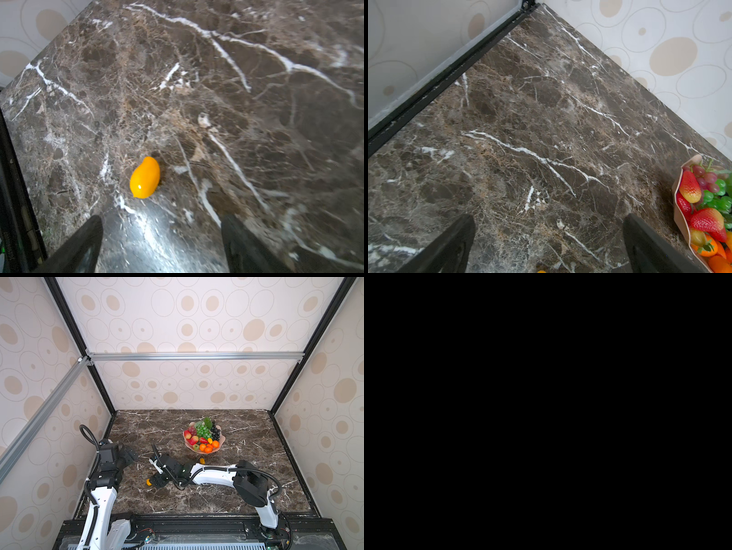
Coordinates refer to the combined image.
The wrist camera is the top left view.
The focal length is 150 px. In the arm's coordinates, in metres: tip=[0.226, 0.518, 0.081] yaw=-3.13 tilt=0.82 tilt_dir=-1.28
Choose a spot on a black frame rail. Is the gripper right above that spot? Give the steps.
Black frame rail: at (3, 147)
Going straight down, the gripper lands at: (178, 208)
Gap right in the image ≈ -0.287 m
Gap up in the image ≈ 0.078 m
Image right, in the arm's axes = (cos(yaw), sin(yaw)) = (cos(-3.13), sin(-3.13)) = (-1.000, -0.012)
Image up, in the arm's axes = (-sin(yaw), cos(yaw)) = (0.012, -1.000)
Move = gap right * image right + gap up * image up = -0.287 * (-1.000, -0.012) + 0.078 * (0.012, -1.000) = (0.288, -0.075) m
New position = tip + move = (0.226, 0.518) + (0.288, -0.075) = (0.514, 0.443) m
Distance to move = sqrt(0.288^2 + (-0.075)^2) = 0.298 m
Lined up (within 0.02 m)? 0.298 >= 0.02, so no
